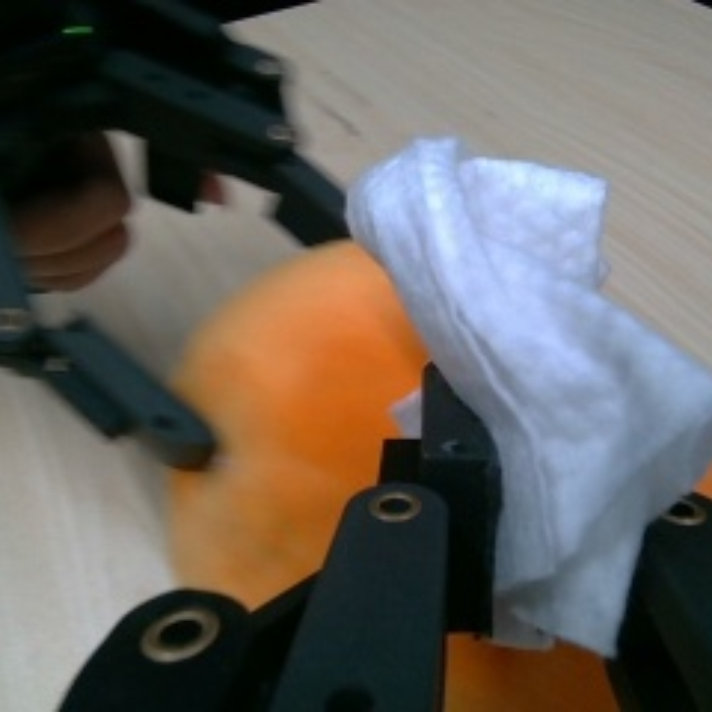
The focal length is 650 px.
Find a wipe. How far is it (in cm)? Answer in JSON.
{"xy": [609, 416], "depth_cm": 6.9}
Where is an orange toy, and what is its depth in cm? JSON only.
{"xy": [304, 360], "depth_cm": 11.0}
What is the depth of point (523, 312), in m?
0.076
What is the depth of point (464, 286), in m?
0.078
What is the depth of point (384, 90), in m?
0.413
